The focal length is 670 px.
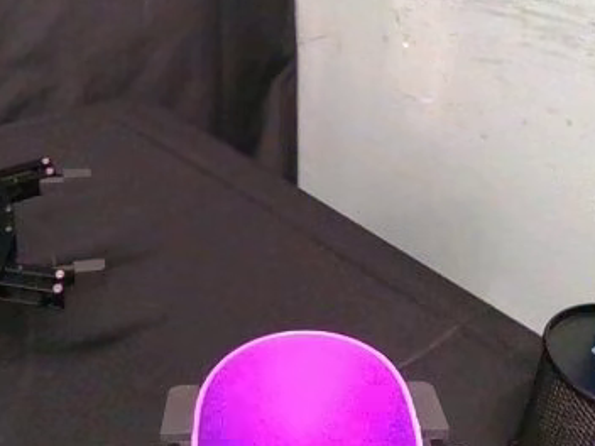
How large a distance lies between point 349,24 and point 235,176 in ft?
1.221

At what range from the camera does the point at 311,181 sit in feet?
3.782

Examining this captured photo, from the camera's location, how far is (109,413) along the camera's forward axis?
1.375 feet

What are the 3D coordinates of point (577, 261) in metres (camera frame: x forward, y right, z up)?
(0.769, 0.312, -0.042)

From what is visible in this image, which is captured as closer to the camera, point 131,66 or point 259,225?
point 259,225

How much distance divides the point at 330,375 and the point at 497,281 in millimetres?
755

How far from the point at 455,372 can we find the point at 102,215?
35.2 centimetres

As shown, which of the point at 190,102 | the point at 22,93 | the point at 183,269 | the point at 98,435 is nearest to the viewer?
the point at 98,435

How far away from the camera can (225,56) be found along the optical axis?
37.51 inches

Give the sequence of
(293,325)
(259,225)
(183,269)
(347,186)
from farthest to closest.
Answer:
1. (347,186)
2. (259,225)
3. (183,269)
4. (293,325)

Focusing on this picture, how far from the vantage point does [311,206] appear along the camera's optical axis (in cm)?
64.5

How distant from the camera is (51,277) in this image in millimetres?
379

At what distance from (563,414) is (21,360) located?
0.344 meters

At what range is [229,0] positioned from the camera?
91.6 centimetres

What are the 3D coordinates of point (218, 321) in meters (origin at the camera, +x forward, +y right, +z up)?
(0.500, -0.060, -0.074)

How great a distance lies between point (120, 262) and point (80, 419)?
0.173 metres

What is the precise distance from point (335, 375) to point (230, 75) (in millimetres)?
854

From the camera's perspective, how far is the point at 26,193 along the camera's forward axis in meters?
0.430

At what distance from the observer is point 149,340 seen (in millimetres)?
478

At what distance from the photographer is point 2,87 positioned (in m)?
0.800

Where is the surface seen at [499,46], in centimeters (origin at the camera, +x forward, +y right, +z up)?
(75.9, 22.7, 20.0)

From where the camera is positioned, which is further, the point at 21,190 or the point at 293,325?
the point at 293,325

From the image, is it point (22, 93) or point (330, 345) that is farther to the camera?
point (22, 93)
